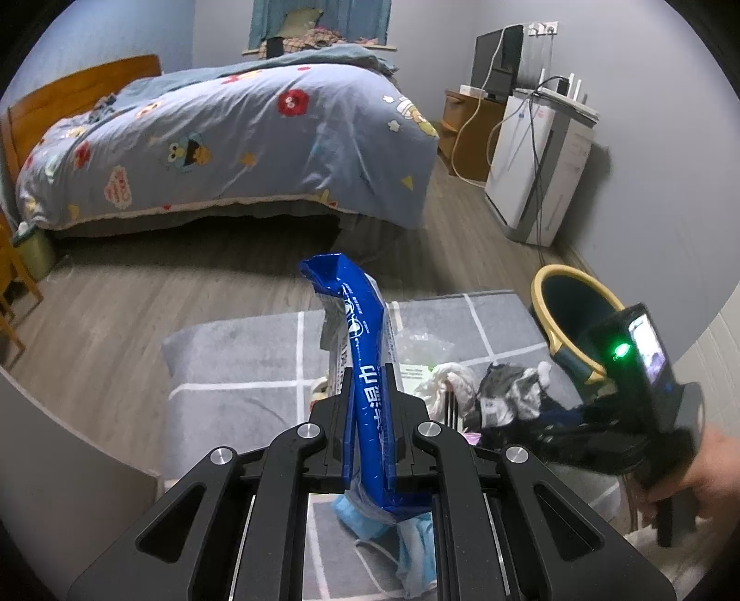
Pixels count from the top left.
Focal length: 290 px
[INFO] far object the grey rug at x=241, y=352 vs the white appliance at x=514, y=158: white appliance
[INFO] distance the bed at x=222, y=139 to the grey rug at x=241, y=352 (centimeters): 57.0
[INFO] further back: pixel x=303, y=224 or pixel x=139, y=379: pixel x=303, y=224
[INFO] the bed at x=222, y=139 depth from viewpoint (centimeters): 55.6
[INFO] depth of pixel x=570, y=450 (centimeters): 13.6
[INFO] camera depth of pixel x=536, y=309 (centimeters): 38.7
